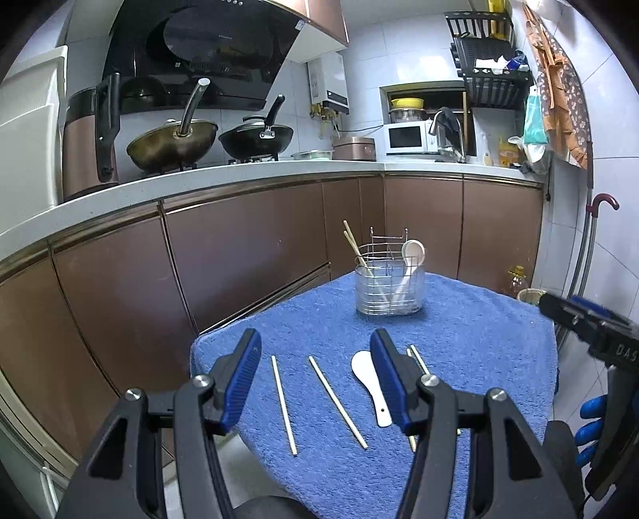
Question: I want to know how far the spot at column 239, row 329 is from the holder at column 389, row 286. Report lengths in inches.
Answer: 12.4 in

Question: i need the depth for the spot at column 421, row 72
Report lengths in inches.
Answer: 49.6 in

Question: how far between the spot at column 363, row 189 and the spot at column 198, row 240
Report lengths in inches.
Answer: 32.3 in

